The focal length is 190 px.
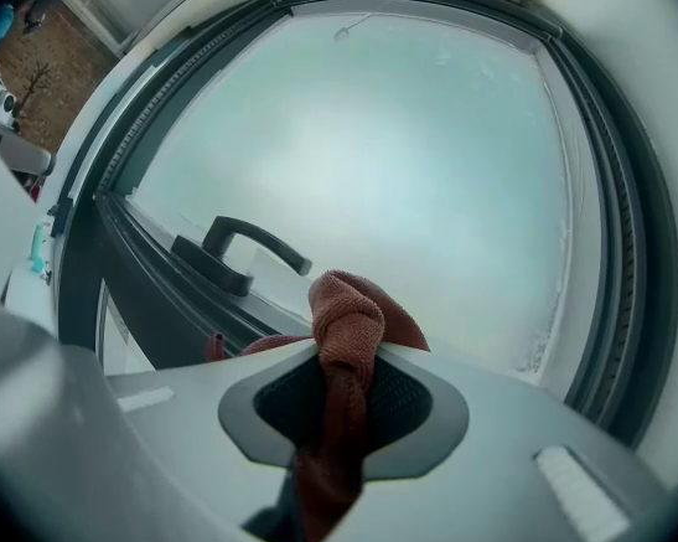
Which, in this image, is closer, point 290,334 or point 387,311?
point 387,311

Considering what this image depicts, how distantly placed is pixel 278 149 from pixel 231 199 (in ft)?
0.294

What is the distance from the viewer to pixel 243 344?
0.401 ft

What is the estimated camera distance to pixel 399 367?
0.073m

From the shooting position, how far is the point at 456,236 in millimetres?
163

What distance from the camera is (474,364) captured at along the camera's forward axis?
150mm

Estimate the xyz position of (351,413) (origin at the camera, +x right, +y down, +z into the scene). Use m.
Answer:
(0.005, 0.068, 0.079)

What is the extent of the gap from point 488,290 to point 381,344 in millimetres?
140

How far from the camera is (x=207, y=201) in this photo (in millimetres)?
224

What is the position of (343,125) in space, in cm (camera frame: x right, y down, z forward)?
(0.4, -18.4, 19.7)

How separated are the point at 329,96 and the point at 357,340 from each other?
315 mm

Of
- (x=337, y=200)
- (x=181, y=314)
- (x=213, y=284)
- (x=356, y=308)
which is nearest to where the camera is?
(x=356, y=308)

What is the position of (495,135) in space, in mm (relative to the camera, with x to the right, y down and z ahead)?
(203, -172, 159)

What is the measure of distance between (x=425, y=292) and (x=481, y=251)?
0.239ft

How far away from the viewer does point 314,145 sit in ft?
0.660

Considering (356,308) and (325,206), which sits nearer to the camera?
(356,308)

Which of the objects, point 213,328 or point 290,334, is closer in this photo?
point 213,328

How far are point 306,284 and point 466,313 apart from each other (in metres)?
0.158

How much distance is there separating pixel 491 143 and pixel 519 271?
163 millimetres

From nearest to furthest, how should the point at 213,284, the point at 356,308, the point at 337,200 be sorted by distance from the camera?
the point at 356,308 → the point at 213,284 → the point at 337,200

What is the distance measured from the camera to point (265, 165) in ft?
0.693

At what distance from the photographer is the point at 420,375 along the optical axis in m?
0.066

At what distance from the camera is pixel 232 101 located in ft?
0.827
